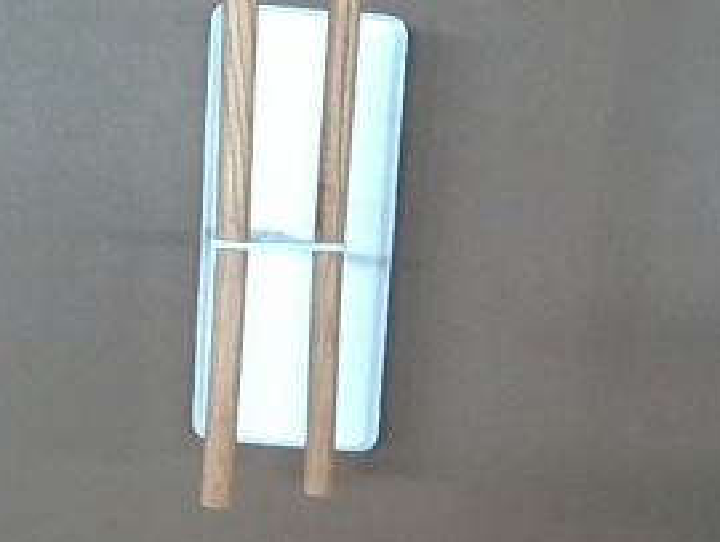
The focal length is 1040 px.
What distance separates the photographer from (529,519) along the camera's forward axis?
590 mm

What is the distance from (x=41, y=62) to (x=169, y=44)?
7.0 cm

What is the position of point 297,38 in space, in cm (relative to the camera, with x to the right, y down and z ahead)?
(-3.2, -12.1, 56.5)

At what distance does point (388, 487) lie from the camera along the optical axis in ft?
1.948

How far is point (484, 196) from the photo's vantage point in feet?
1.901

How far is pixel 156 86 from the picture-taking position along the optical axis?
23.04 inches

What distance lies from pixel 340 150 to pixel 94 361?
0.212m

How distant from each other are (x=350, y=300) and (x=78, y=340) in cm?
15.6

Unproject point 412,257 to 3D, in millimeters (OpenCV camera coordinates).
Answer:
(30, -6, 584)

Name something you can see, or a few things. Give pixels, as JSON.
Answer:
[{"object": "chopstick tray", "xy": [300, 233]}]

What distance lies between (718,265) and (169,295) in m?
0.310

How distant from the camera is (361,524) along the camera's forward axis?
596 mm

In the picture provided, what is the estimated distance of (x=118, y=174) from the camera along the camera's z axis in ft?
1.934

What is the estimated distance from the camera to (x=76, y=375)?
0.599m

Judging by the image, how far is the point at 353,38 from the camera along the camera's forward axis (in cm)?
47.8
